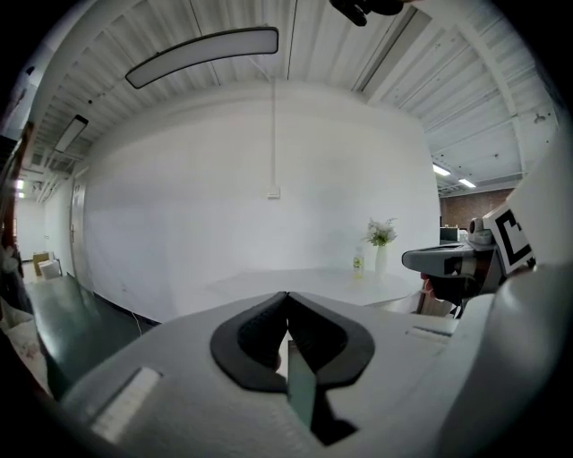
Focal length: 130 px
Which lies at the greater depth: the point at [389, 262] or the point at [393, 234]? point at [389, 262]
Estimate the distance from the camera to the point at [167, 230]. Give it in centimeters. Digits only. 93.5
Tell me how far into the scene the point at [336, 176] sits, measured from the camera. Give it in centimeters. Digits only. 102.1
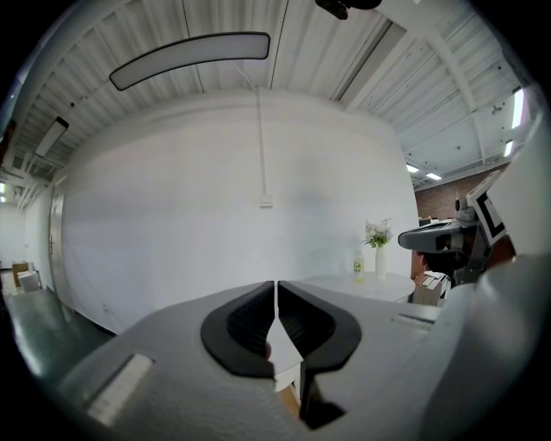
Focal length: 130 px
Estimate the distance from the camera to the point at [308, 238]. Give it in centimeters. Digits only. 93.5
Tell me how far into the scene the point at [271, 194] sits, measured from the camera. Give it in centimeters. Digits only. 92.5
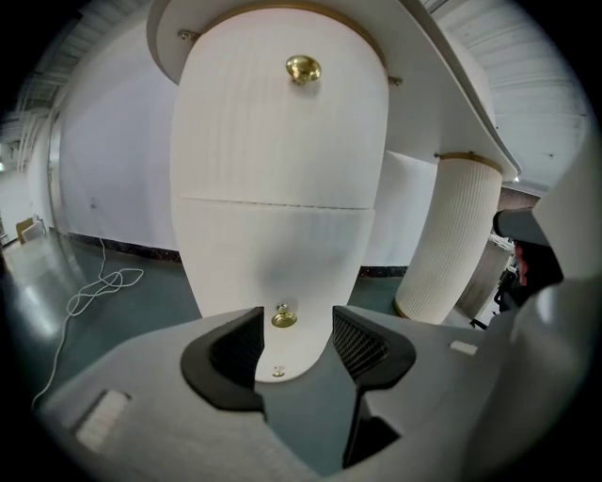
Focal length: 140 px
Estimate the distance from the camera to the point at [304, 154]. Give it in centimeters. Digits only. 10.7
Tell me how far into the scene the point at [351, 208] sits, measured from the camera. Give it in centimeters. Digits only. 15.1
